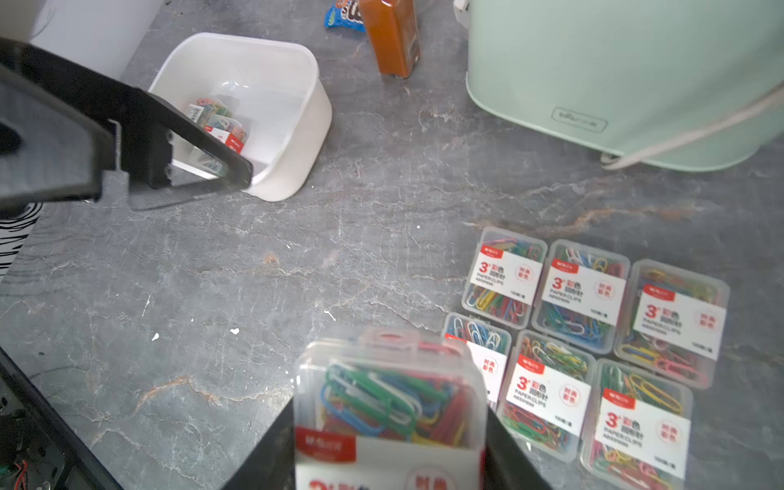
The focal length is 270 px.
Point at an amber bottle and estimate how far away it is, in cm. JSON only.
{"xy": [393, 38], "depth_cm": 28.1}
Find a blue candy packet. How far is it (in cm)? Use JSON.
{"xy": [343, 17], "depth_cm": 36.1}
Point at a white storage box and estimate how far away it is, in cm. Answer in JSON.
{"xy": [297, 127], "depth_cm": 27.2}
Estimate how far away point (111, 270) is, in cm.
38.6
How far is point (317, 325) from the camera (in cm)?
28.1
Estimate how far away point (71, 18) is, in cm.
47.6
